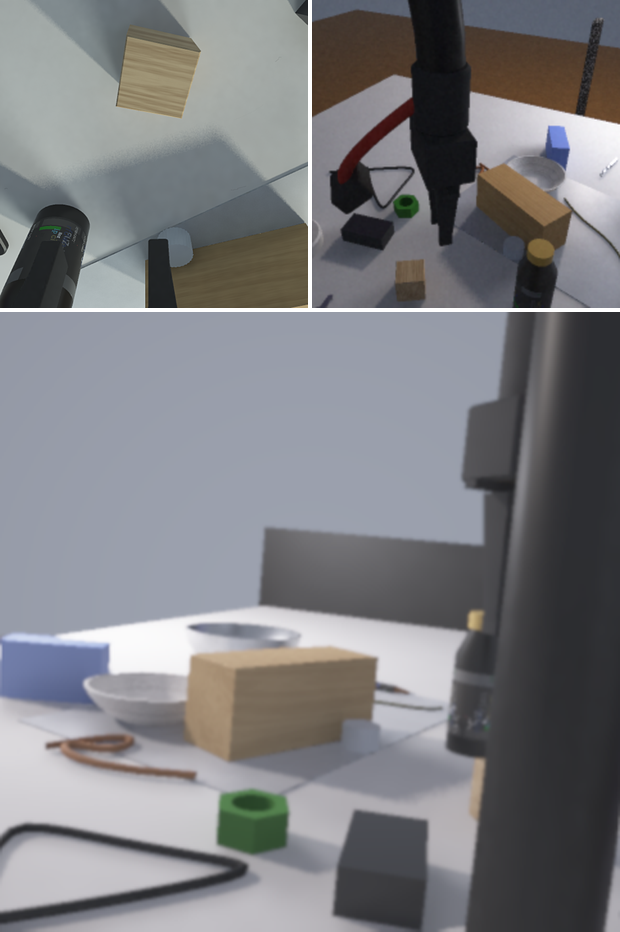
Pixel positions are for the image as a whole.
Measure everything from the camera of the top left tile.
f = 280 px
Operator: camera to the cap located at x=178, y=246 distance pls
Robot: That's 24.2 cm.
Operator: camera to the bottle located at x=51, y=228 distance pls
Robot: That's 21.7 cm.
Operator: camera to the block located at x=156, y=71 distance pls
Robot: That's 14.6 cm.
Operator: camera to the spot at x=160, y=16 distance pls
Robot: That's 16.7 cm.
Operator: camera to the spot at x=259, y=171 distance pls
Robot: That's 22.8 cm.
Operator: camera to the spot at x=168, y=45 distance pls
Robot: That's 13.9 cm.
